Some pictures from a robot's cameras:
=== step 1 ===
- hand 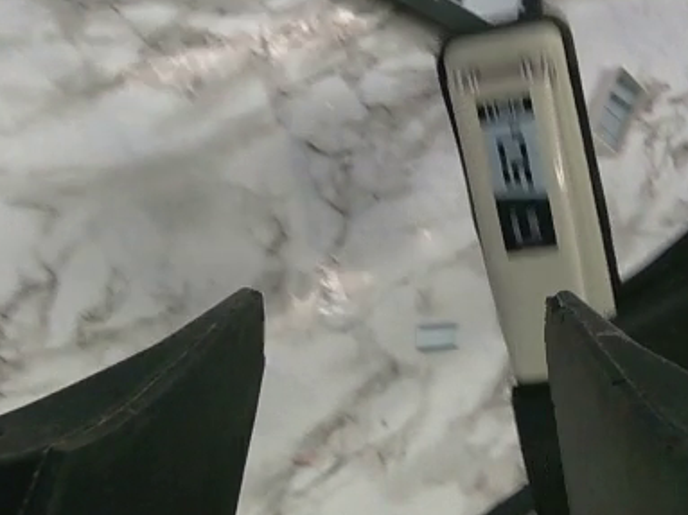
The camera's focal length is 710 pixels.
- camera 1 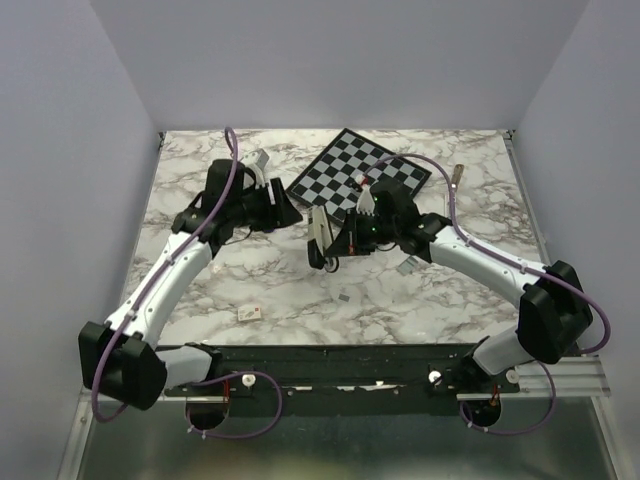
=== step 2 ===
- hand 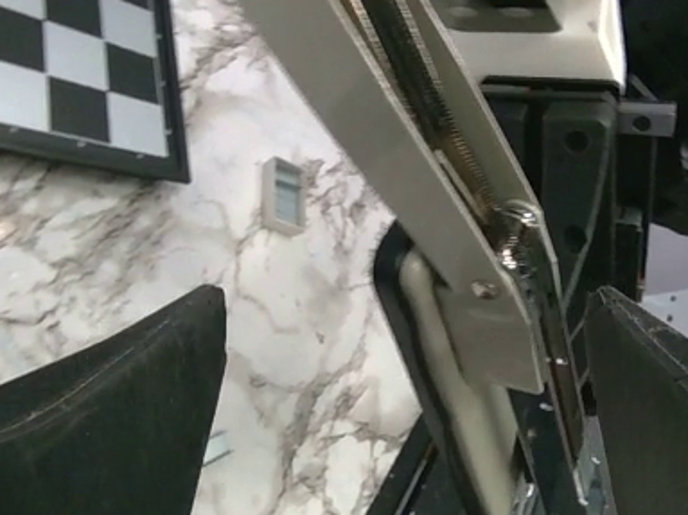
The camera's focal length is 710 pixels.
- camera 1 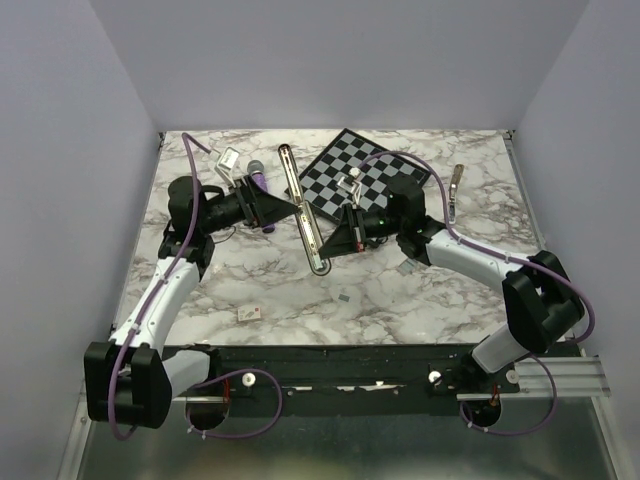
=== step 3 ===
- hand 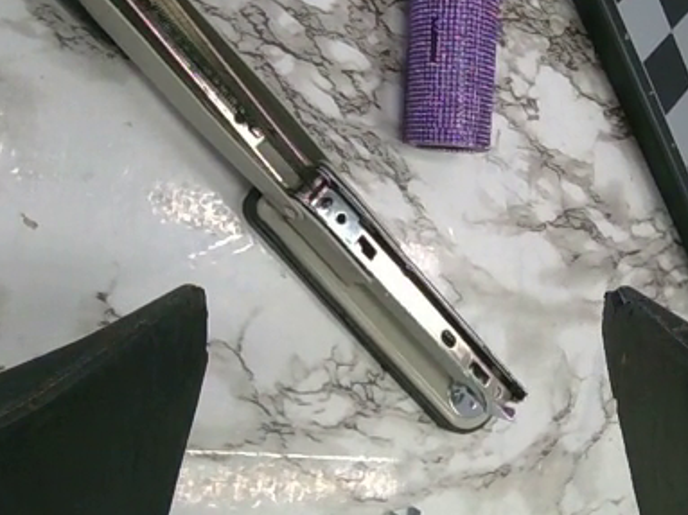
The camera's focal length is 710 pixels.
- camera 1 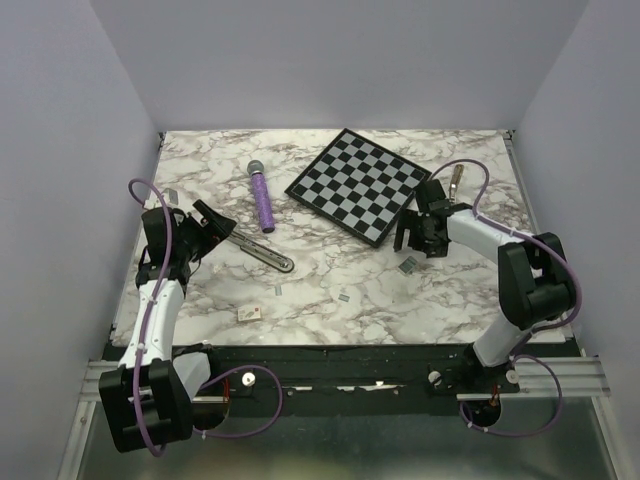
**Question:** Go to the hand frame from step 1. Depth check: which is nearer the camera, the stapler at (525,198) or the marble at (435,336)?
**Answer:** stapler

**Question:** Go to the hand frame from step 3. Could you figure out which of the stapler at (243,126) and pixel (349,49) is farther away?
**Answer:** pixel (349,49)

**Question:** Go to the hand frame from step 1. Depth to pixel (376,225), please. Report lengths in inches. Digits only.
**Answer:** 15.0

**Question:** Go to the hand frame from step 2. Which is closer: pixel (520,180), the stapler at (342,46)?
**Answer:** stapler at (342,46)

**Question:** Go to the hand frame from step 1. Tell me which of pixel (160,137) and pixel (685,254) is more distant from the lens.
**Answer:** pixel (160,137)

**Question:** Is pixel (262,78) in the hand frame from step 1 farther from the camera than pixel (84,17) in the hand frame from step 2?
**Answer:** No.

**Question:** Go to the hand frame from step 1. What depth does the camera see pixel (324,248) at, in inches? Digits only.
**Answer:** 14.5

